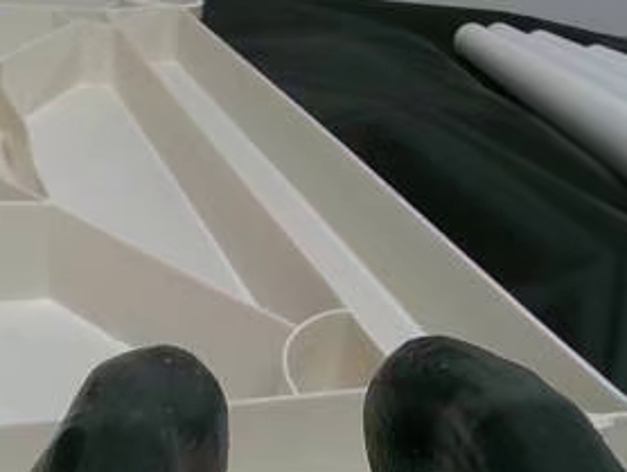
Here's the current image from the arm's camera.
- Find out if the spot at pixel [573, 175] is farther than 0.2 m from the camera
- Yes
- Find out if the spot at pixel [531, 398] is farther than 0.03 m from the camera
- Yes
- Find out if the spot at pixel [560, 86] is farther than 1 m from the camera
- No
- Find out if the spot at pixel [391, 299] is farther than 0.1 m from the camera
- Yes
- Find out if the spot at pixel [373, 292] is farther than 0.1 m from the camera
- Yes
